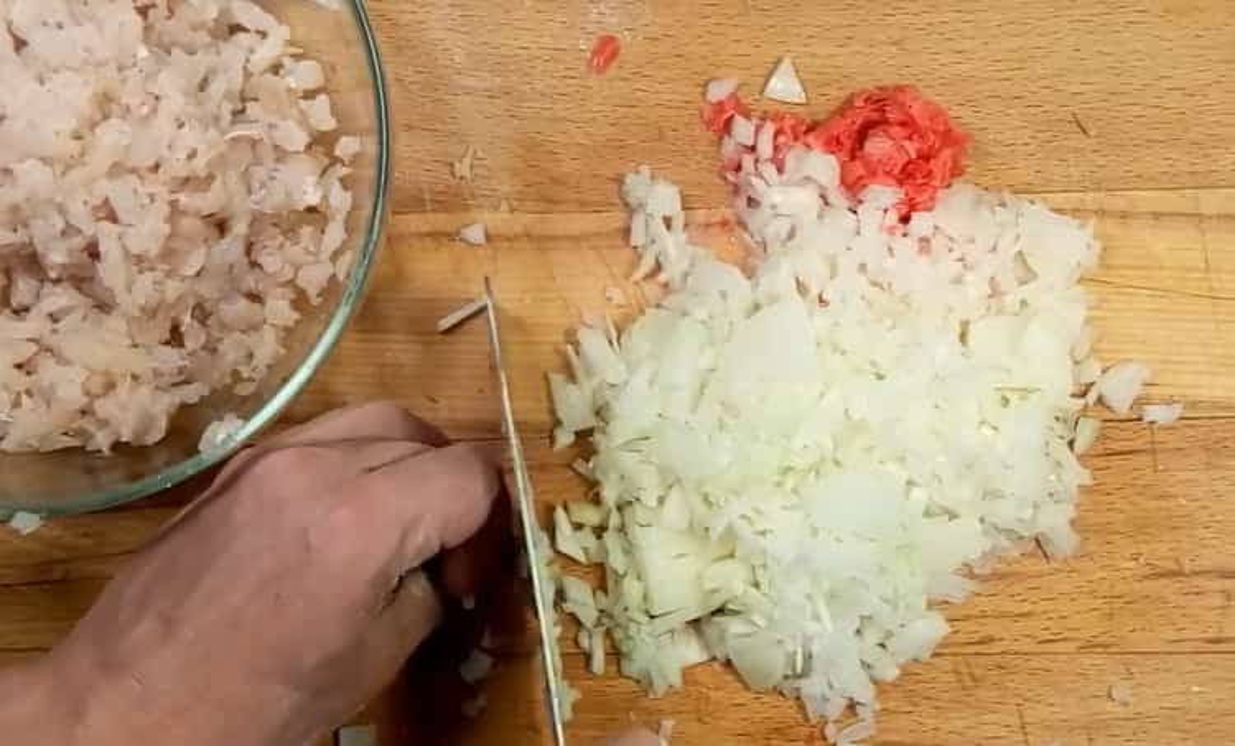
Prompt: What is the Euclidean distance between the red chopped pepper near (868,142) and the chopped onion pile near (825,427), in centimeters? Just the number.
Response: 10.4

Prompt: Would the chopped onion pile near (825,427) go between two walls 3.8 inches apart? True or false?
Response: False.

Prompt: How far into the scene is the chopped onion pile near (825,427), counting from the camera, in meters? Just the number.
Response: 0.788

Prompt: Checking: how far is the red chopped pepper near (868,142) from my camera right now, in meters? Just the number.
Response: 0.817

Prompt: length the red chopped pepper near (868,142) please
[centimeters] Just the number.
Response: 9.2

